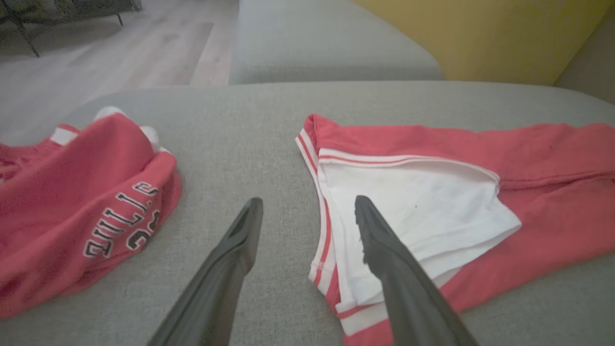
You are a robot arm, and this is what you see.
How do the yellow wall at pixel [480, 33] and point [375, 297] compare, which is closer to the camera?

Point [375, 297]

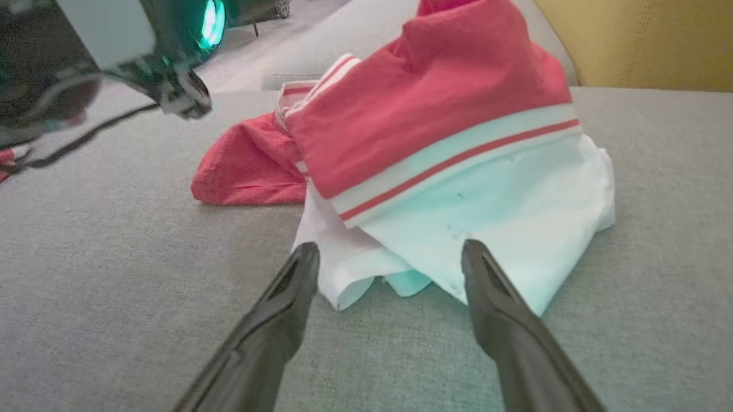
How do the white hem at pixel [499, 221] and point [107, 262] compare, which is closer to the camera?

The white hem at pixel [499, 221]

